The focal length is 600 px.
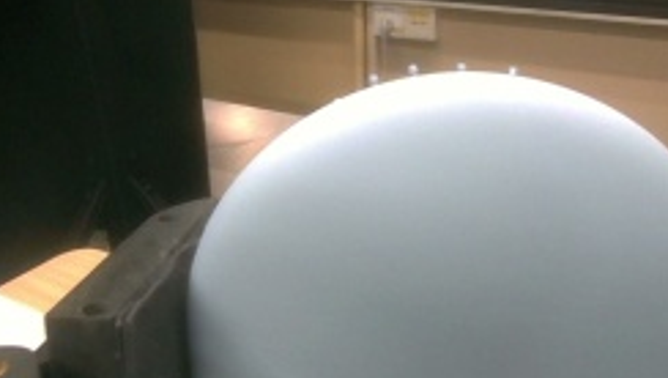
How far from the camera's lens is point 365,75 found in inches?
63.55

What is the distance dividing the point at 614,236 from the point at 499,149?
1.7 cm

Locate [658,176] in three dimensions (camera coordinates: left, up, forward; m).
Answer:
(-0.041, 0.002, 0.072)

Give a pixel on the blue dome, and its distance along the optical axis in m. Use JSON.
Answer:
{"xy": [453, 316], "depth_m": 0.069}

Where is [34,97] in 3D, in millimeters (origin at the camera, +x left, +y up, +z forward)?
(611, 188, 1279)

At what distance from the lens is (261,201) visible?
76mm

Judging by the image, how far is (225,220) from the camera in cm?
7.9

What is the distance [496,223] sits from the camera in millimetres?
68

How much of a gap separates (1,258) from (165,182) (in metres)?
0.369

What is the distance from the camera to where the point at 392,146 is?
0.071 m

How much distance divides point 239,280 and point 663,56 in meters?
1.448

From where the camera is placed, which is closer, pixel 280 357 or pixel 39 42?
pixel 280 357

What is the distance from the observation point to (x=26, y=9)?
4.023 feet

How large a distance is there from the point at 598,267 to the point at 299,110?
171.4 cm

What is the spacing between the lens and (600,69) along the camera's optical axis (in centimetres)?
136.3

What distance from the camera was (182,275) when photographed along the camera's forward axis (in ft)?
0.274

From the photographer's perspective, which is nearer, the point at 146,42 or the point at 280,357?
the point at 280,357
